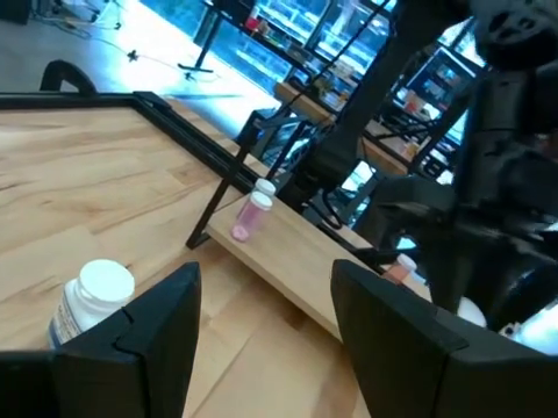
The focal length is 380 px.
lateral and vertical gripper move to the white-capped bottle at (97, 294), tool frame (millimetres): left: 101, down: 82
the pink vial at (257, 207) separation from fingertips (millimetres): 332
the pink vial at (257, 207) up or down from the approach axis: down
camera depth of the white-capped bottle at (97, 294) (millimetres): 252
